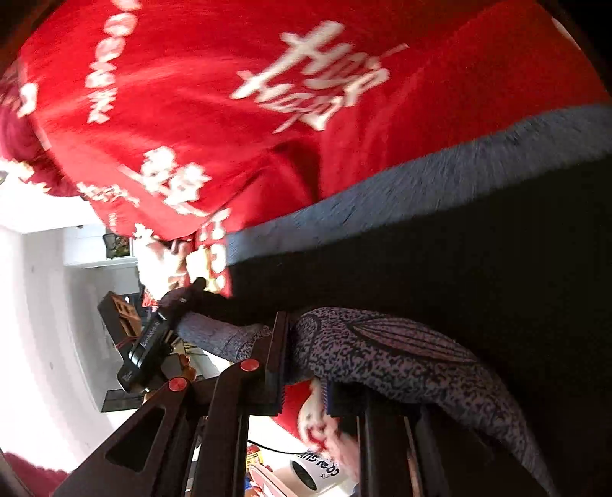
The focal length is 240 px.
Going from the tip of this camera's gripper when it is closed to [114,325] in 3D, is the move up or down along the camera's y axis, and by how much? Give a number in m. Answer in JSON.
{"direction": "down", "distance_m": 0.033}

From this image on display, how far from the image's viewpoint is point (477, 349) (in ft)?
0.322

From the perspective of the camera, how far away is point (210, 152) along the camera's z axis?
0.308 m

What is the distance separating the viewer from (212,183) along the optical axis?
1.247 ft

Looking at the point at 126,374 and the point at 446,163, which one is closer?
the point at 446,163

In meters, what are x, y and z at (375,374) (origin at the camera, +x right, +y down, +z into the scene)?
(0.024, 0.037, 0.069)

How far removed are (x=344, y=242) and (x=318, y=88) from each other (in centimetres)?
15.5

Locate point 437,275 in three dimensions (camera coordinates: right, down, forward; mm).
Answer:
(82, 9, 124)

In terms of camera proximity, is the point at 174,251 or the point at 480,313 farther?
the point at 174,251

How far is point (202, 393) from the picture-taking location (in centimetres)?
7.0

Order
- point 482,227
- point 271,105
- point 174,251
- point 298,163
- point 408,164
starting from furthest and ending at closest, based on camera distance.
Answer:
point 174,251, point 298,163, point 271,105, point 408,164, point 482,227

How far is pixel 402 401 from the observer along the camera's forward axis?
0.196 ft

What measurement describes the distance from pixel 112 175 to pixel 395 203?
607 millimetres

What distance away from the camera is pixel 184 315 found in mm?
202

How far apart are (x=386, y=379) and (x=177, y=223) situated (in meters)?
0.762

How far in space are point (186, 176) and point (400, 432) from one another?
43.7 centimetres

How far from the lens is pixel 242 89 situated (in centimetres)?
19.4

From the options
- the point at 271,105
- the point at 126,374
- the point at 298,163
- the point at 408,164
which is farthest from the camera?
the point at 298,163

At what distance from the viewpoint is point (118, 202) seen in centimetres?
70.4

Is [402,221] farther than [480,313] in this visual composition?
Yes

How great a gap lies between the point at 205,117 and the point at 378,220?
0.250 metres

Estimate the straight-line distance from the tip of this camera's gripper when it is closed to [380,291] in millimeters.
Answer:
66

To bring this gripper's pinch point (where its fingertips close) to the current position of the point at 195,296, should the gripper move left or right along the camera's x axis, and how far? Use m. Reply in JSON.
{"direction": "left", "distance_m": 0.111}

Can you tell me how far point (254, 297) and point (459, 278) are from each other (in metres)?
0.262

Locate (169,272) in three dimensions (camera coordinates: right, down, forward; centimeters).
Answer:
(-59.7, 5.0, 95.4)

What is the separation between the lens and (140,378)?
0.173 m

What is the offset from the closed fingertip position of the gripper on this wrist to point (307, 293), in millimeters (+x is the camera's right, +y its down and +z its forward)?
(5, -4, 103)
